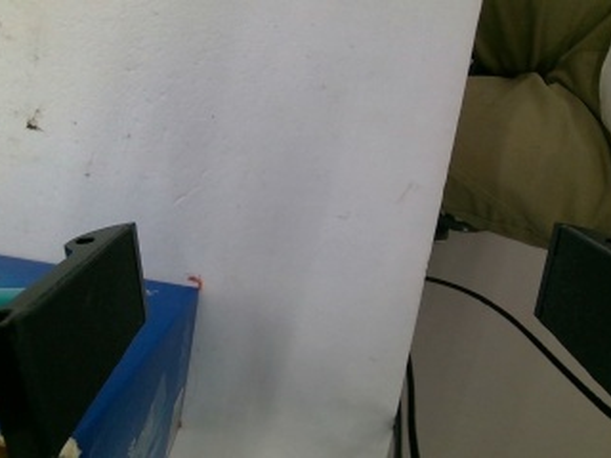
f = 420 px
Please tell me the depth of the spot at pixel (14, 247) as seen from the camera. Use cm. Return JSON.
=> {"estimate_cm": 24.8}
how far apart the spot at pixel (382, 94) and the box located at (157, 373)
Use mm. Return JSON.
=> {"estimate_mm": 197}
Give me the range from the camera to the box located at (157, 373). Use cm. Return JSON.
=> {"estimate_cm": 17.4}
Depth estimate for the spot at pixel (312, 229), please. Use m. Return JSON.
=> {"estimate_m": 0.258}
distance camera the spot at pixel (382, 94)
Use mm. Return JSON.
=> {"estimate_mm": 254}
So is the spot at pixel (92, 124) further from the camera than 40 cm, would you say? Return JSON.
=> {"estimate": false}
